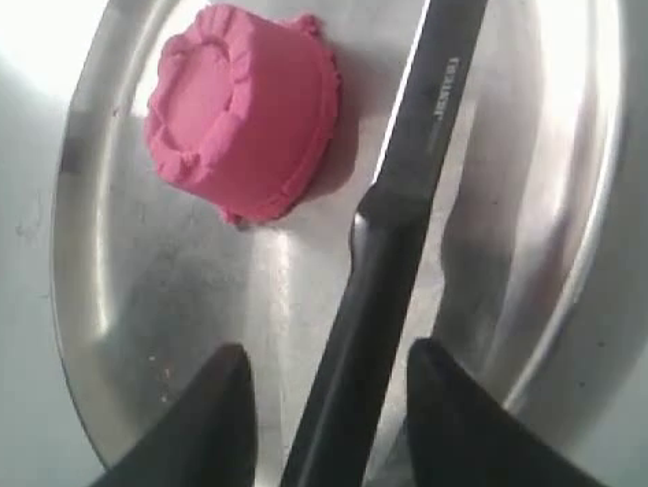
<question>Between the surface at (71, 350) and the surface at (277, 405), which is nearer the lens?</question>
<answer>surface at (277, 405)</answer>
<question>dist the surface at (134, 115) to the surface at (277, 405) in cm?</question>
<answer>15.5</answer>
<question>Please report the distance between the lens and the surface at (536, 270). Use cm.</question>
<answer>15.9</answer>
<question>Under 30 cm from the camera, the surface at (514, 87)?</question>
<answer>Yes</answer>
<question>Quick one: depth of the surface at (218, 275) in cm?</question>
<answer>23.7</answer>
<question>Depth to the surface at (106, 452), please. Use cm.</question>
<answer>24.4</answer>
